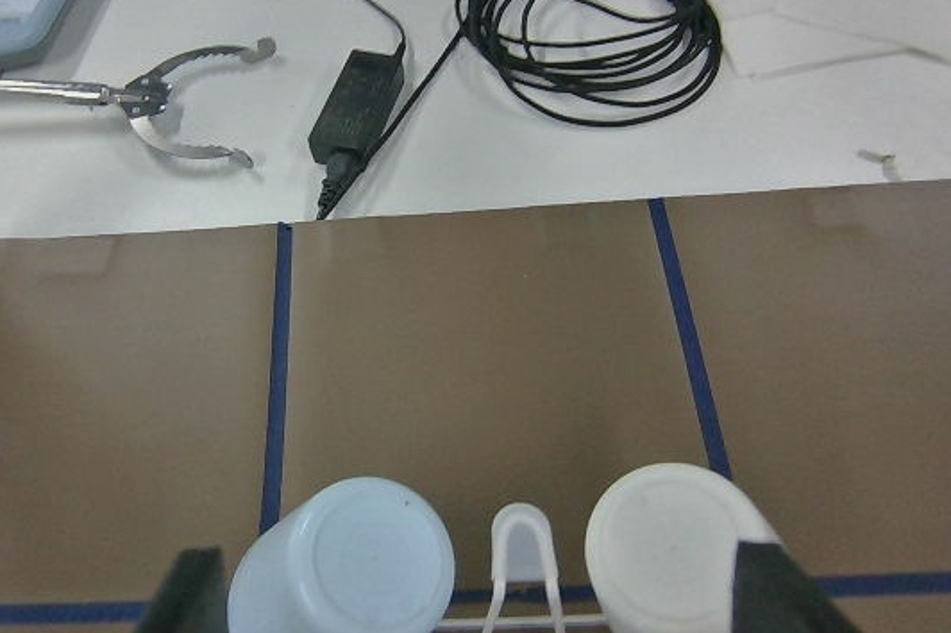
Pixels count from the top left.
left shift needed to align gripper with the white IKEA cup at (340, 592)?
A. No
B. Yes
B
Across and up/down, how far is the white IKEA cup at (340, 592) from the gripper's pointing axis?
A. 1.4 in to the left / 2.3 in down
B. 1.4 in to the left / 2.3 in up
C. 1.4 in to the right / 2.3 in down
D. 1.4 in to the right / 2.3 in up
A
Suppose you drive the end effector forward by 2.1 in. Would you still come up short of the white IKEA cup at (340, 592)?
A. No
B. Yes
B
